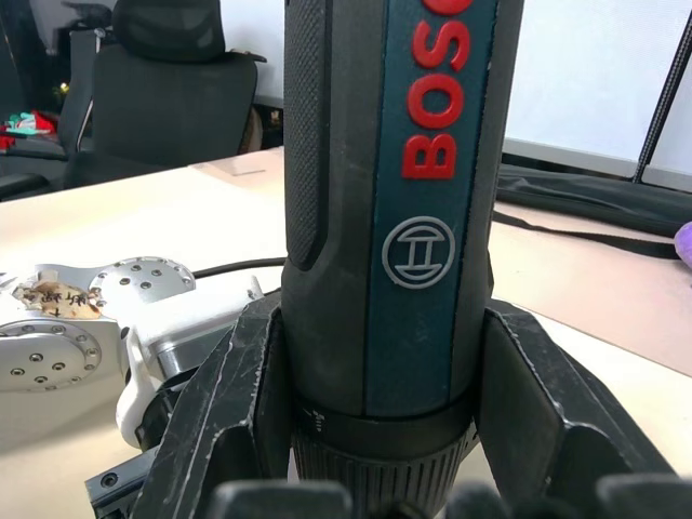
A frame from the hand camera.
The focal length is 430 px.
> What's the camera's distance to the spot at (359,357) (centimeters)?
6.9 cm
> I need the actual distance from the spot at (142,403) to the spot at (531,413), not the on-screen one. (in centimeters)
14.4 cm
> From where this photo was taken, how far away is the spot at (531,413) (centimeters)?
6.2 cm
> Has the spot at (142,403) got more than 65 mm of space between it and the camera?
yes
